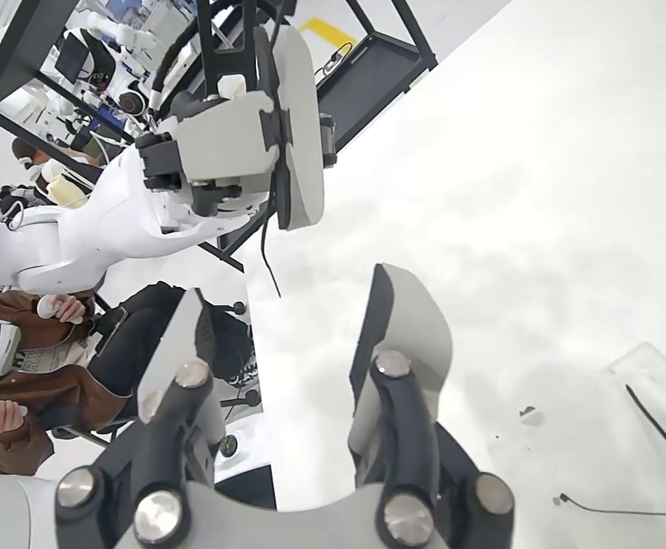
Say whether the point at (52, 428) sits closer to the lens than the point at (639, 56) does.
(A) Yes (B) No
(B) No
How far does the point at (426, 357) lie from the point of view of this shot?
(A) 8.8 cm (B) 15.8 cm (C) 4.9 cm (D) 2.7 cm
(A) 8.8 cm
Find which of the point at (533, 491) and the point at (82, 365) lies farther from the camera.
(A) the point at (533, 491) (B) the point at (82, 365)
(B) the point at (82, 365)
